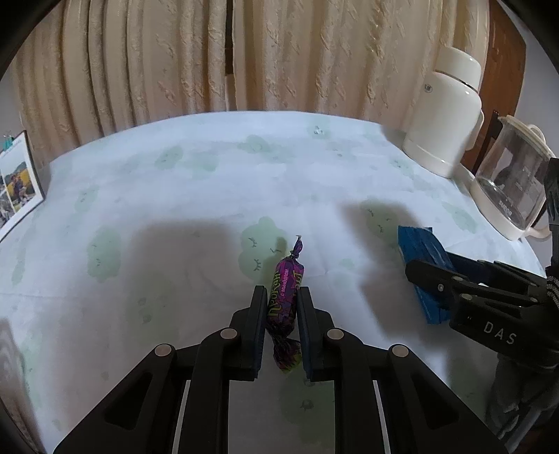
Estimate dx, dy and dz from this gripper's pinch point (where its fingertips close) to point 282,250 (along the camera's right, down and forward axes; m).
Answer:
(0.002, -0.024, 0.037)

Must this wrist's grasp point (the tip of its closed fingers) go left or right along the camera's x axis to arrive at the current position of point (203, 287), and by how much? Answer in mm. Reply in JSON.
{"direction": "left", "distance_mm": 53}

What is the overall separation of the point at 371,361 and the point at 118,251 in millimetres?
200

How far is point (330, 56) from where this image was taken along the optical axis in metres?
0.53

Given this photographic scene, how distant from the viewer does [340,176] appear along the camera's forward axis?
0.24 meters

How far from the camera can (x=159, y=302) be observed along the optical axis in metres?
0.13

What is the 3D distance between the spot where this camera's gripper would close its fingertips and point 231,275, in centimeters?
4.1

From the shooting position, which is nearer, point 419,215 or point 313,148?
point 419,215

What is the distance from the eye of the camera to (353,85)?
67.6cm

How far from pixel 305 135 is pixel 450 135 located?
0.25 meters

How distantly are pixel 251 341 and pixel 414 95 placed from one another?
114.4 centimetres

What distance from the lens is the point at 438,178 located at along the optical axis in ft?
0.94

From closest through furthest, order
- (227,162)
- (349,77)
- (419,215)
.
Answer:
(419,215)
(227,162)
(349,77)

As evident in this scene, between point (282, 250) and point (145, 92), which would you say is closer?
point (282, 250)

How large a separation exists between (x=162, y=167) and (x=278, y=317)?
242 millimetres

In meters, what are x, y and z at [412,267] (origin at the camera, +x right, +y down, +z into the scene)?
(0.100, 0.023, 0.139)

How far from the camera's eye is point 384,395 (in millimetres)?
54

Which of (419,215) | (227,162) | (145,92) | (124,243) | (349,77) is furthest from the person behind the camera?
(349,77)

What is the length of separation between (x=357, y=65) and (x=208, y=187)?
2.712 feet

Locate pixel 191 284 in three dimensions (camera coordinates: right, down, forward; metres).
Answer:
(-0.063, 0.034, 0.142)

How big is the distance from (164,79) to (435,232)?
87.4cm

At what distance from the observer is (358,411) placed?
0.04m

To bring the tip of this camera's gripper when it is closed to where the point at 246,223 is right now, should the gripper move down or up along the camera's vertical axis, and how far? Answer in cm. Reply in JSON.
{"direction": "up", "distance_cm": 4.6}

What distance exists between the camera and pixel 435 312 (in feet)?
0.38

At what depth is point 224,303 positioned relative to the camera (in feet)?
0.45

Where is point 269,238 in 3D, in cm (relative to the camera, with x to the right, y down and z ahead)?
(-0.8, 0.1, 17.5)

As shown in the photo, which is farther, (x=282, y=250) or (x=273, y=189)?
(x=273, y=189)
